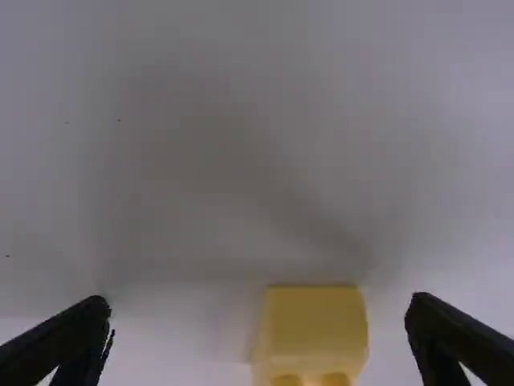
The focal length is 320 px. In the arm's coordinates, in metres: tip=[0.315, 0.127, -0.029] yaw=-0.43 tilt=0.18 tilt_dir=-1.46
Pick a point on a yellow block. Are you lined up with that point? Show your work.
Yellow block: at (313, 334)
Going straight down, the gripper lands at: (259, 303)
Offset right in the image ≈ 0.015 m
Offset up in the image ≈ -0.004 m
Image right, in the arm's axes = (cos(yaw), sin(yaw)) = (cos(-0.43), sin(-0.43)) = (0.909, -0.417)
Image up, in the arm's axes = (-sin(yaw), cos(yaw)) = (0.417, 0.909)
Move = offset right × image right + offset up × image up = 0.015 × (0.909, -0.417) + (-0.004) × (0.417, 0.909) = (0.012, -0.010) m
New position = tip + move = (0.315, 0.127) + (0.012, -0.010) = (0.327, 0.117) m
Length of the move = √(0.012² + (-0.010)²) = 0.016 m
Lined up (within 0.02 m)? 0.016 < 0.02, so yes
